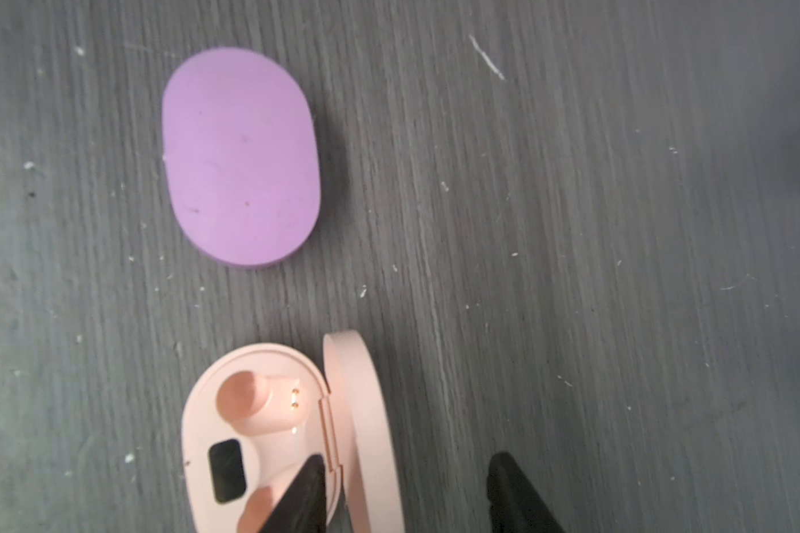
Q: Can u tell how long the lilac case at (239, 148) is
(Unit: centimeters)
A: approx. 6.0 cm
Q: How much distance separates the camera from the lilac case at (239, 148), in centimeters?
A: approx. 10.9 cm
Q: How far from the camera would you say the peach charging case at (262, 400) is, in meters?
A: approx. 0.113 m
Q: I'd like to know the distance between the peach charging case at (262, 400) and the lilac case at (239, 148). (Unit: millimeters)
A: approx. 69 mm
